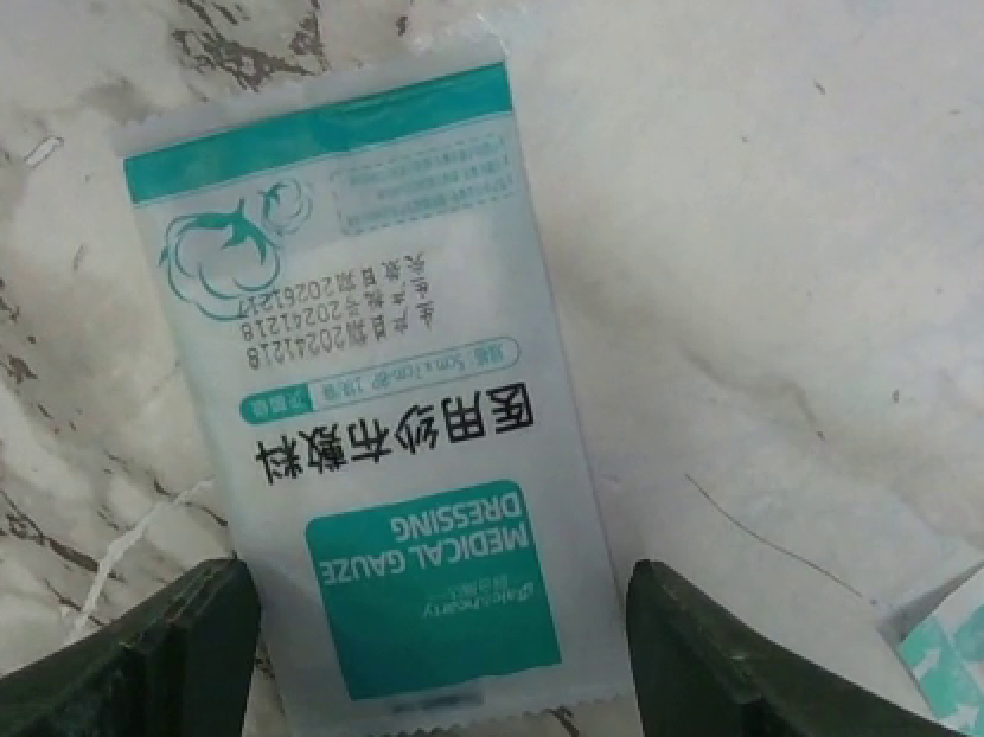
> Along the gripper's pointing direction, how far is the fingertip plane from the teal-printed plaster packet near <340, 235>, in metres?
0.037 metres.
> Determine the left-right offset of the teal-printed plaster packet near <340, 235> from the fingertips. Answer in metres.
0.014 metres left.
